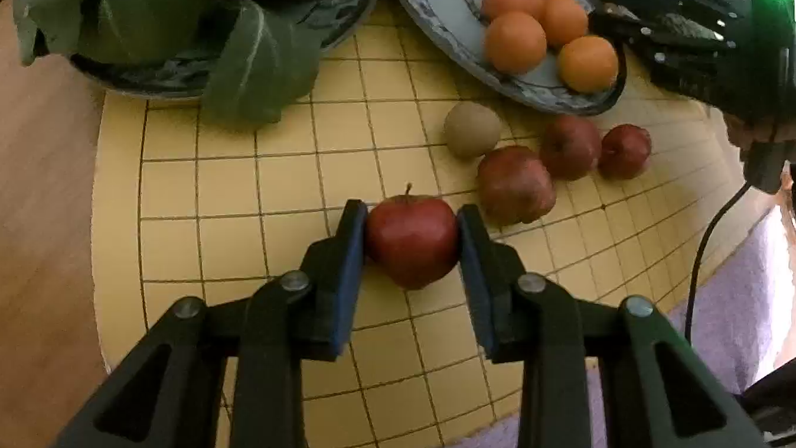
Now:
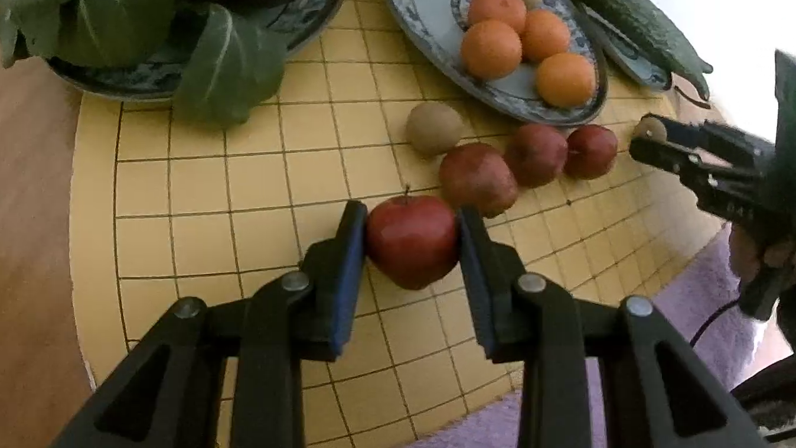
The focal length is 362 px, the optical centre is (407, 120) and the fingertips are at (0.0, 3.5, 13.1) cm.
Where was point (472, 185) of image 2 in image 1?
[511, 190]
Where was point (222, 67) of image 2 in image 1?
[254, 64]
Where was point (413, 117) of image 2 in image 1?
[449, 118]
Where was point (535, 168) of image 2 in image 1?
[566, 163]
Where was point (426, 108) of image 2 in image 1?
[463, 108]
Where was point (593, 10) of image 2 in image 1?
[628, 9]
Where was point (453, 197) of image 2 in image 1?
[490, 201]
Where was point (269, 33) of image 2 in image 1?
[302, 29]
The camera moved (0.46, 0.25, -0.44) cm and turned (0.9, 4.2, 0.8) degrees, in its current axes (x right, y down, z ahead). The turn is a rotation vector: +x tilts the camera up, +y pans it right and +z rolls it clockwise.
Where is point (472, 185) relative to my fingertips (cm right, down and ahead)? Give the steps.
Match in image 1: (511, 190)
Lens distortion: too large to triangulate
Depth by eye: about 13.4 cm
Right of the camera = (x - centre x) * depth / focal length = (472 - 407) * 13.4 / 362 = 2.4 cm
Down from the camera = (y - centre y) * depth / focal length = (185 - 120) * 13.4 / 362 = 2.4 cm
From the fingertips = (right, down, depth) - fingertips = (2.4, 2.4, 13.4) - (0.0, 3.5, 13.1) = (2.4, -1.1, 0.3) cm
Between the fingers? maybe
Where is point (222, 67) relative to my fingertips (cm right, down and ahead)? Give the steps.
Match in image 1: (254, 64)
Lens distortion: too large to triangulate
Depth by eye: about 11.1 cm
Right of the camera: about -6.3 cm
Down from the camera: about -1.8 cm
From the fingertips = (right, down, depth) - fingertips = (-6.3, -1.8, 11.1) - (0.0, 3.5, 13.1) = (-6.3, -5.3, -2.0) cm
Between the fingers? no
